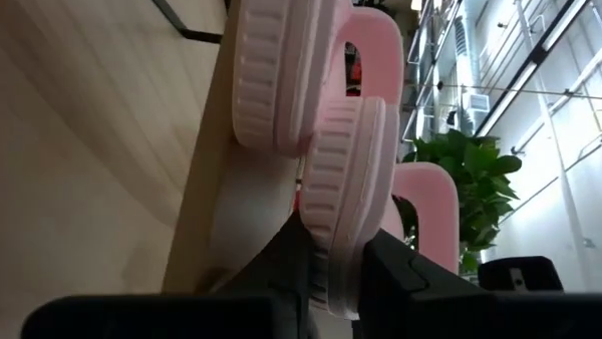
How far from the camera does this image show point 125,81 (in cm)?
27.0

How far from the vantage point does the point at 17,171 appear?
0.623ft

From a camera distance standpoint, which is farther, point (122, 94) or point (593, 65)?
point (593, 65)

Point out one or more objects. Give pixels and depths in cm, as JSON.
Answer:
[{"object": "pink sandal", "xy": [350, 172], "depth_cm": 8.7}]

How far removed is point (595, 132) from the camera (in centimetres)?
266.1

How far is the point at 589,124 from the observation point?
107.49 inches

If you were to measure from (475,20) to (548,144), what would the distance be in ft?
7.76

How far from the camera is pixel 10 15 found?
173 millimetres

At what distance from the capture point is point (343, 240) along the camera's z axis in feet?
0.28

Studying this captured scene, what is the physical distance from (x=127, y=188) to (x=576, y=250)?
327.9 cm

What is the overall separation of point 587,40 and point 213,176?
3.93m

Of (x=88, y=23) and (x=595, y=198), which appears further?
(x=595, y=198)

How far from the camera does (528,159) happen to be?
11.196 ft

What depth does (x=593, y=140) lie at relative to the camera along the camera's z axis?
2673 mm

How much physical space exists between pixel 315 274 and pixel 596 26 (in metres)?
3.94

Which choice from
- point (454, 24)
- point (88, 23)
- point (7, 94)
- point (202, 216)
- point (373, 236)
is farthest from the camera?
point (454, 24)

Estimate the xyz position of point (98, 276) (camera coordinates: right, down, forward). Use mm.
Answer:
(-176, 93, 277)

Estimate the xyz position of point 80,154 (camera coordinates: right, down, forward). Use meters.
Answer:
(-0.162, -0.011, 0.236)
